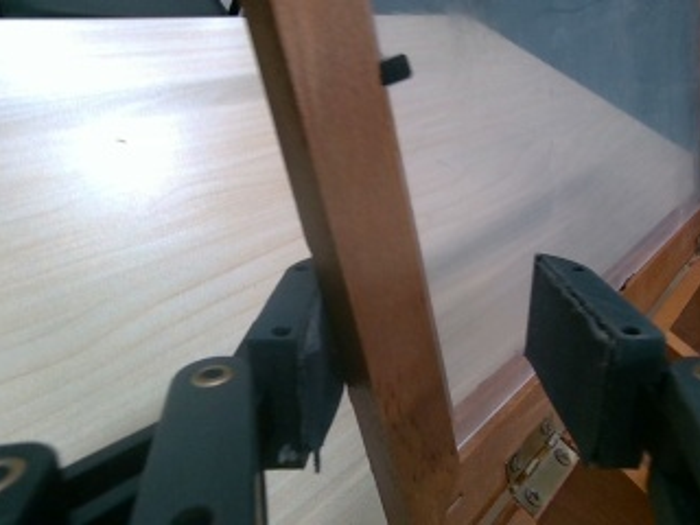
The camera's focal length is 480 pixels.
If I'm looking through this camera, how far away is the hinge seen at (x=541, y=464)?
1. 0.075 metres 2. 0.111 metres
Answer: 2
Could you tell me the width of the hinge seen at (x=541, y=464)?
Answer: 0.013 metres
